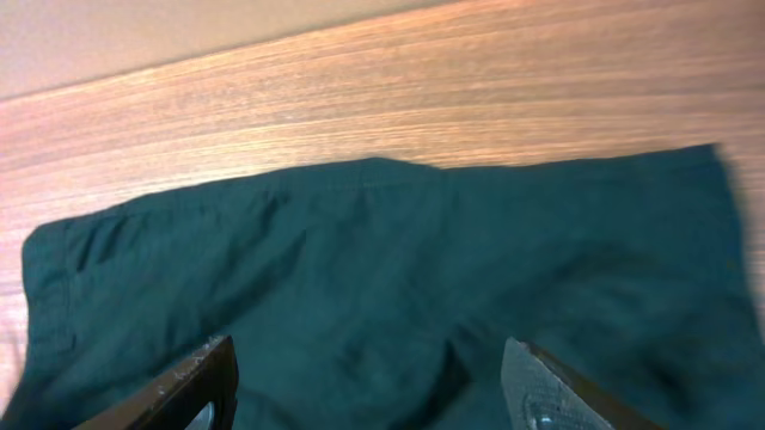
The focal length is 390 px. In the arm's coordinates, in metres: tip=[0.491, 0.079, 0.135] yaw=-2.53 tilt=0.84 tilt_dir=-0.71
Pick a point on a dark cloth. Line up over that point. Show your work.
Dark cloth: pixel (371, 266)
Spot straight below the gripper: (444, 364)
Error right in the image ≈ -0.045 m
Error up in the image ≈ 0.061 m
Image right, in the arm's axes = (cos(yaw), sin(yaw)) = (cos(-2.53), sin(-2.53)) = (-0.819, -0.574)
Image up, in the arm's axes = (-sin(yaw), cos(yaw)) = (0.574, -0.819)
Move = error right · image right + error up · image up = -0.045 · (-0.819, -0.574) + 0.061 · (0.574, -0.819) = (0.072, -0.024) m
Target = tip + move = (0.491, 0.079) + (0.072, -0.024) = (0.563, 0.055) m
Length of the move = √(0.072² + (-0.024)²) = 0.076 m
Lined up already (within 0.02 m)? 0.076 ≥ 0.02, so no
